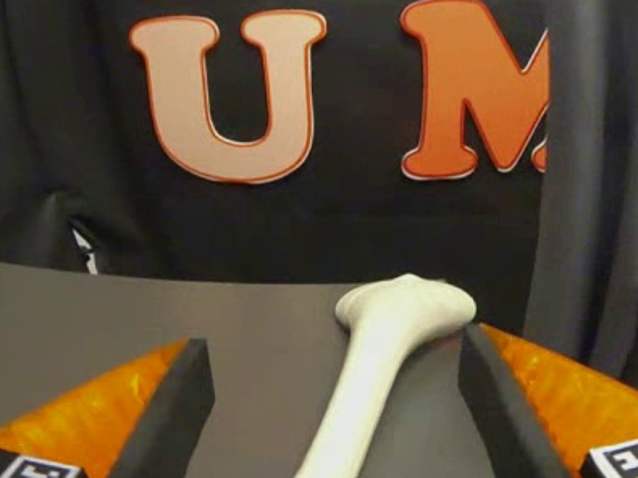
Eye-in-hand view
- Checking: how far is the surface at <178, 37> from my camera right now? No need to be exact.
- 833 mm
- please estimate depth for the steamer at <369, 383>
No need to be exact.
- 360 mm
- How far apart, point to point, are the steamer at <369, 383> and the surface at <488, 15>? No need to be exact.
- 660 mm
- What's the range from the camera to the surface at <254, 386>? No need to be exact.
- 400 mm
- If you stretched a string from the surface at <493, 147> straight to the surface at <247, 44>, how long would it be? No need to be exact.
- 450 mm
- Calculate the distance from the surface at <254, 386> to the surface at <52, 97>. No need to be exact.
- 829 mm
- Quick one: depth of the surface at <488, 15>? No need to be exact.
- 716 mm
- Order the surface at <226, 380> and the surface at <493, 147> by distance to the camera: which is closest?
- the surface at <226, 380>
